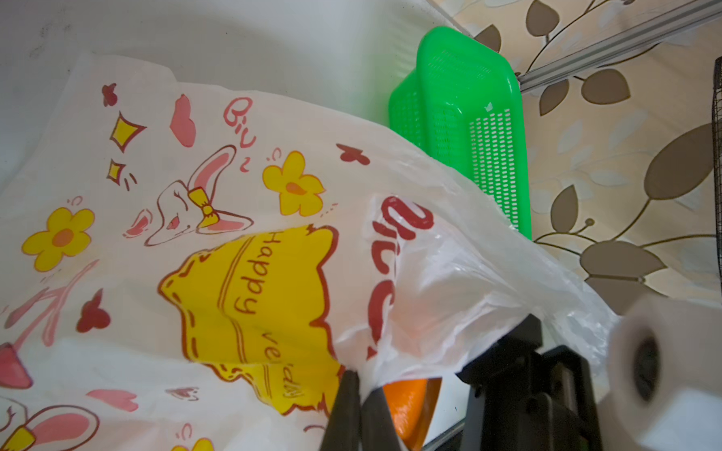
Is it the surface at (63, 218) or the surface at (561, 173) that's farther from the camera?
the surface at (561, 173)
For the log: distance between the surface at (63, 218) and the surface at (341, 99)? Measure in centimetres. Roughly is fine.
29 cm
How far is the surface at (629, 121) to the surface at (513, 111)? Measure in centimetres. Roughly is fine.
34 cm
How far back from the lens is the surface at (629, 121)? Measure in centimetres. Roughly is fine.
59 cm
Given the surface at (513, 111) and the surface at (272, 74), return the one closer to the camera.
the surface at (272, 74)
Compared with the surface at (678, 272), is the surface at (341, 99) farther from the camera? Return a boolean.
false
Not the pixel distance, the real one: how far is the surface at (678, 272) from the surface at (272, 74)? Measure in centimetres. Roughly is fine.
78 cm
